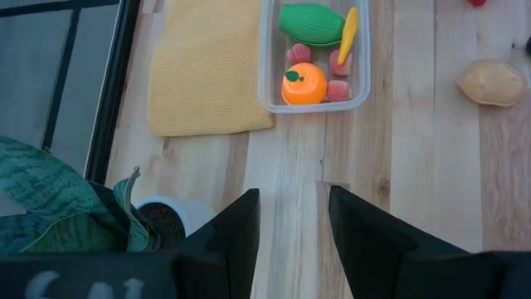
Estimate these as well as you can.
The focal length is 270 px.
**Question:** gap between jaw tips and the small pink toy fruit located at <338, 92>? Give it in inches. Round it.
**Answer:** The gap is 9 inches.

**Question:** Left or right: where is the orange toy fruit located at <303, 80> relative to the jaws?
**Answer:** Right, no doubt.

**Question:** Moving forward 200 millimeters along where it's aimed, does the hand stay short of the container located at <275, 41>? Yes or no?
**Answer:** Yes.

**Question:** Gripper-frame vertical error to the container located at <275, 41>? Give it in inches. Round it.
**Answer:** The up/down offset of the container located at <275, 41> from the tool axis, in the gripper's frame, is 3 inches up.

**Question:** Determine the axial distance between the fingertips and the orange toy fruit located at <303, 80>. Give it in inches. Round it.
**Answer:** Around 8 inches to go.

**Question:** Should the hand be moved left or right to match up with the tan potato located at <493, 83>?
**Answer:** It's right for the tan potato located at <493, 83>.

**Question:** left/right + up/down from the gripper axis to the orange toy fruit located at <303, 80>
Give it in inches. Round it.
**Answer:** Go 1 inch to the right and 1 inch up.

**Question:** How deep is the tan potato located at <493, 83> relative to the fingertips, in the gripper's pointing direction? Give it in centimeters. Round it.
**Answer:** About 18 centimeters.

